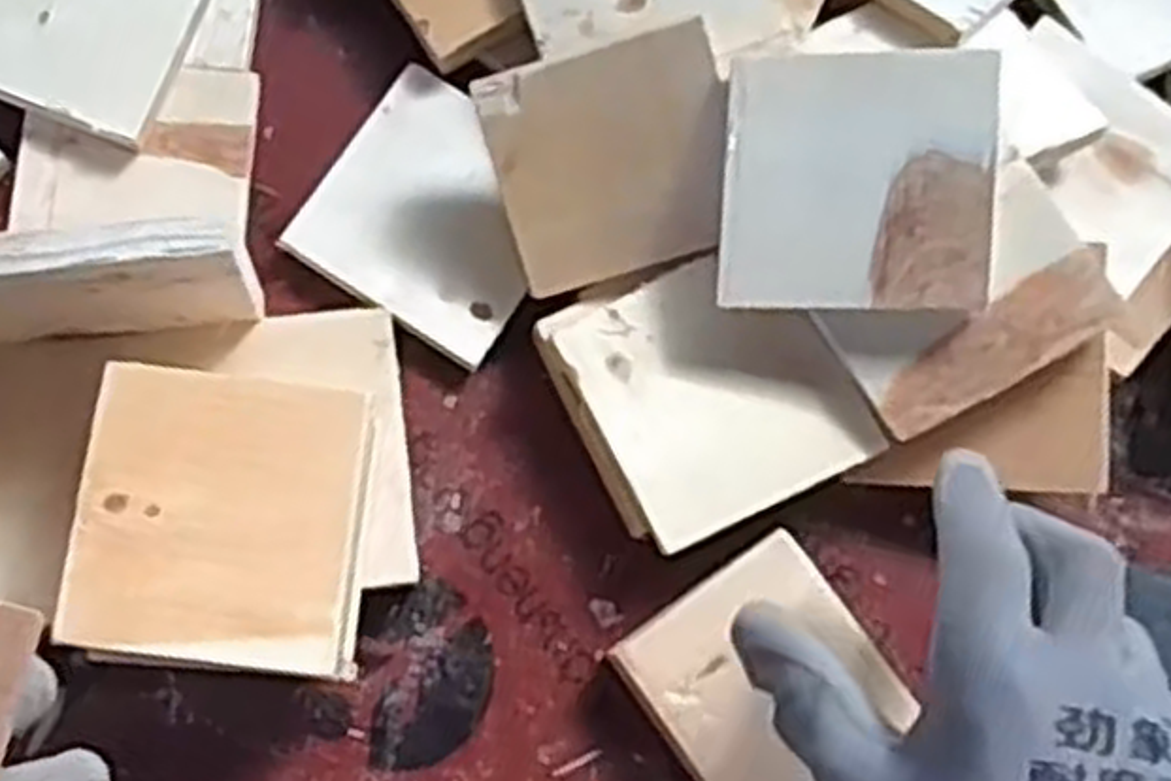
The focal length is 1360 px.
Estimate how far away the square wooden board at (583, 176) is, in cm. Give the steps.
Opposite edges: (490, 159), (726, 89)
Actual span: about 8.9 cm
Span in pixels = sqrt((726 - 490)^2 + (159 - 89)^2) = 246 px
Depth = focal length * actual span / span in pixels = 1360 * 8.9 / 246 = 49.2 cm
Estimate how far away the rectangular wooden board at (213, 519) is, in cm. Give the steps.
Opposite edges: (75, 502), (359, 535)
Actual span: about 9.0 cm
Span in pixels = sqrt((359 - 75)^2 + (535 - 502)^2) = 286 px
Depth = focal length * actual span / span in pixels = 1360 * 9.0 / 286 = 42.8 cm
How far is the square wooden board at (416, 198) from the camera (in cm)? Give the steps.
Opposite edges: (332, 165), (525, 293)
Actual span: about 9.0 cm
Span in pixels = sqrt((525 - 332)^2 + (293 - 165)^2) = 232 px
Depth = focal length * actual span / span in pixels = 1360 * 9.0 / 232 = 52.8 cm
